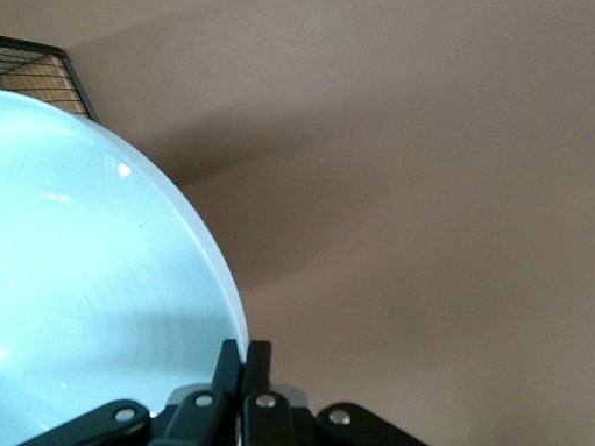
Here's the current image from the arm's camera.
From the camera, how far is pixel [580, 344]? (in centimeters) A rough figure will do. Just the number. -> 60
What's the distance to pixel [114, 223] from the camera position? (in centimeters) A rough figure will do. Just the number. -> 16
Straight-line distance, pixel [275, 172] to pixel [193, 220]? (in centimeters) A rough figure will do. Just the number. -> 38
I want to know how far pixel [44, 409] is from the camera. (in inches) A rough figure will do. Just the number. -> 8
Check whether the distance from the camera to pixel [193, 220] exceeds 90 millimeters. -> yes
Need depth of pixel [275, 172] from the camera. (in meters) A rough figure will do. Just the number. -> 0.52
